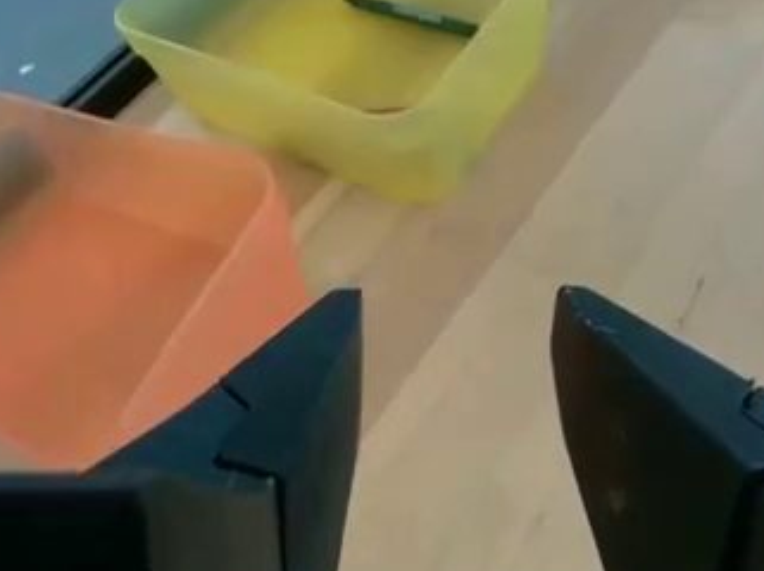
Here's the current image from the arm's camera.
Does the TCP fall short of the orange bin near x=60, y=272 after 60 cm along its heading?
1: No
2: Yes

1: No

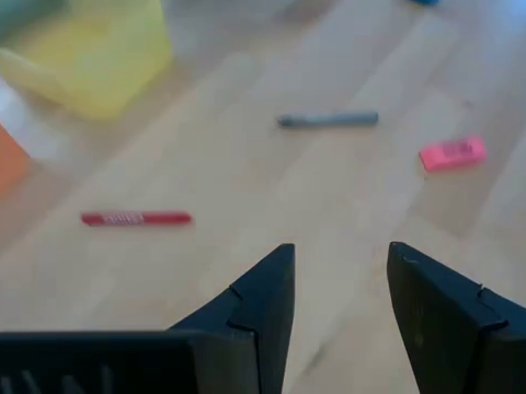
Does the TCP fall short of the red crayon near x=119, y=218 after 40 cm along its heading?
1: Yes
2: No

2: No

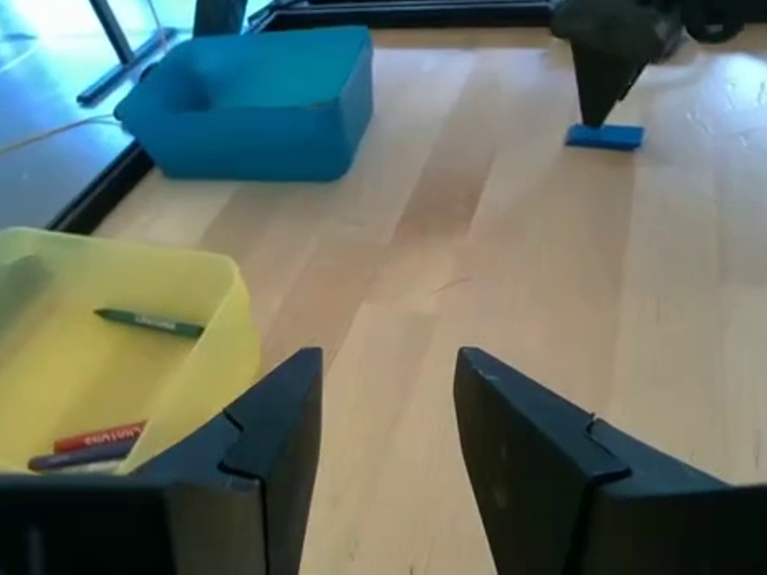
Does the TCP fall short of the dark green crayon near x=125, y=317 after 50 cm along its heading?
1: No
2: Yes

1: No

